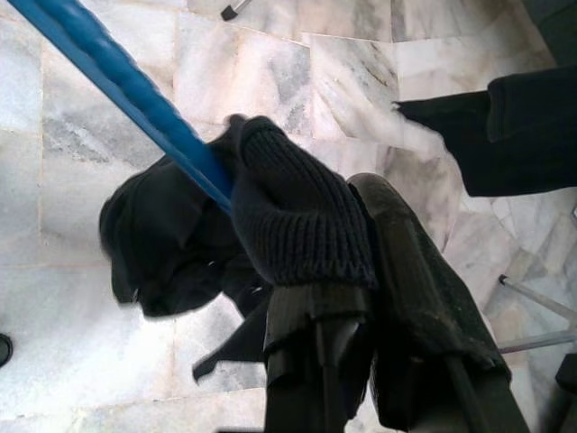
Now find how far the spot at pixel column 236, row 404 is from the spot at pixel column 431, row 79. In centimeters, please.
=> 106.7 cm
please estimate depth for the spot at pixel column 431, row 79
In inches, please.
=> 45.2 in
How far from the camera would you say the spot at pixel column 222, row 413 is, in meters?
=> 0.755 m
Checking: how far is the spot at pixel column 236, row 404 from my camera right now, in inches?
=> 30.3 in
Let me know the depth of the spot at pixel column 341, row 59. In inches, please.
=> 39.5 in
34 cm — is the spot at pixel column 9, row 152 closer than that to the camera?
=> nope
